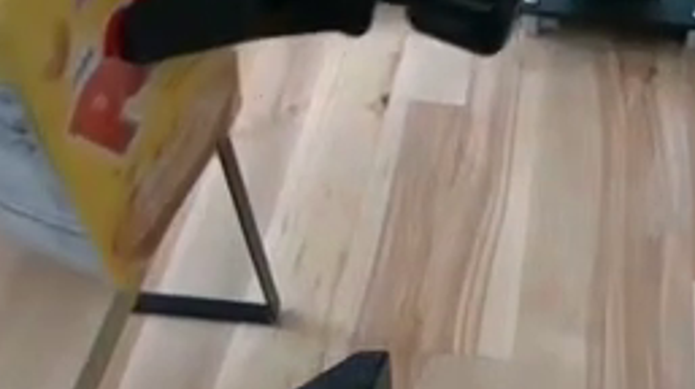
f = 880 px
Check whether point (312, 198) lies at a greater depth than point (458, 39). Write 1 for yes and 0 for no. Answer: 1
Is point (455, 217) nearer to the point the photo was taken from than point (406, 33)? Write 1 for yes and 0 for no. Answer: 1
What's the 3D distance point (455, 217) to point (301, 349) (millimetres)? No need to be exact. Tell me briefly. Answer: About 109 mm.
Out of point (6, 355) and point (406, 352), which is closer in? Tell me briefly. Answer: point (6, 355)
